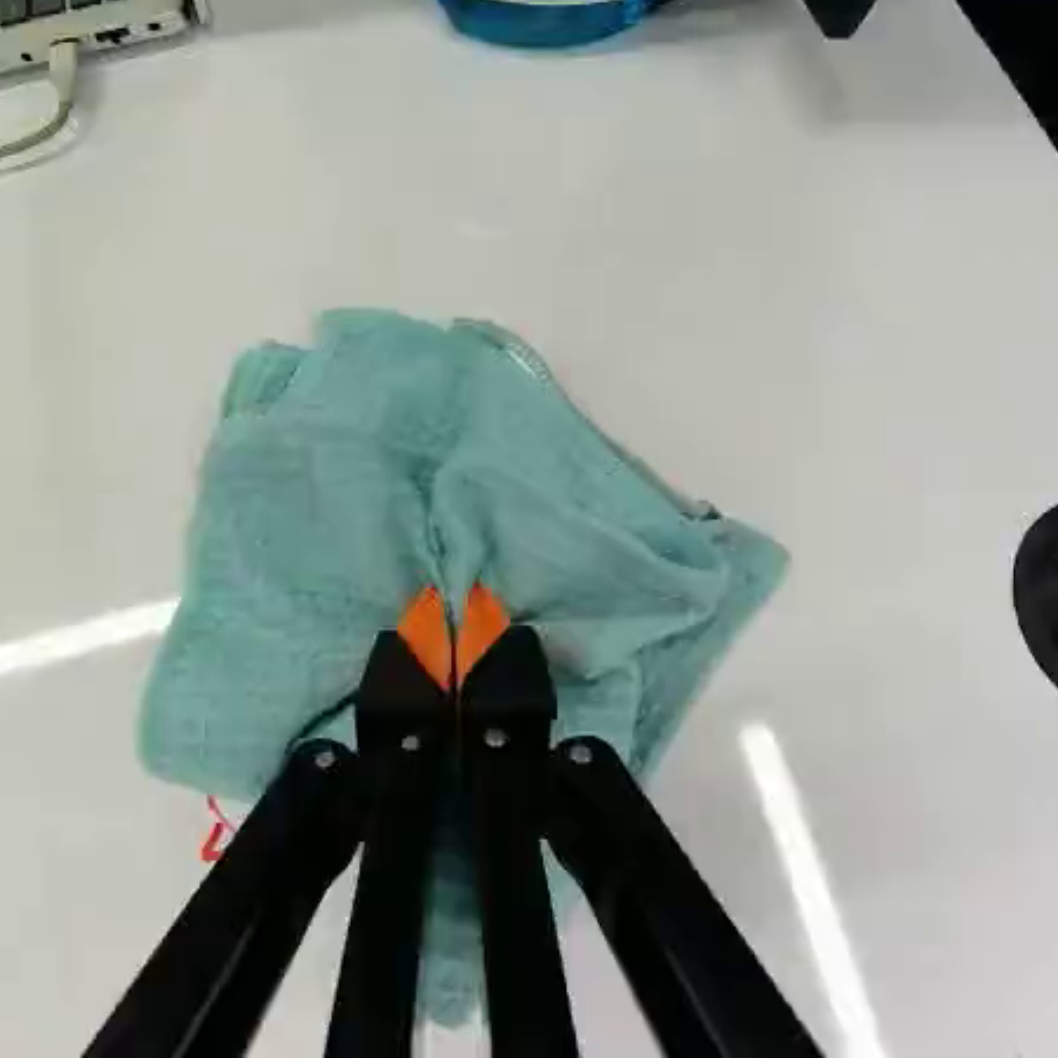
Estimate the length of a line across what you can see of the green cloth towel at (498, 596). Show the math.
Real size ≈ 18.4 cm
Edges: (194, 520), (720, 653)
Size in pixels = √((720 - 194)² + (653 - 520)²) = 543 px
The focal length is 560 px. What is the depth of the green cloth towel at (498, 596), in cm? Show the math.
Distance = focal length × real size / size in pixels = 560 × 18.4 / 543 = 19.0 cm
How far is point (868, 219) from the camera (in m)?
0.256
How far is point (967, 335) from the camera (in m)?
0.242
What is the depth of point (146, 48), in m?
0.275
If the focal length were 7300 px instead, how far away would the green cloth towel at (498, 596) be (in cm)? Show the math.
Distance = focal length × real size / size in pixels = 7300 × 18.4 / 543 = 247.4 cm
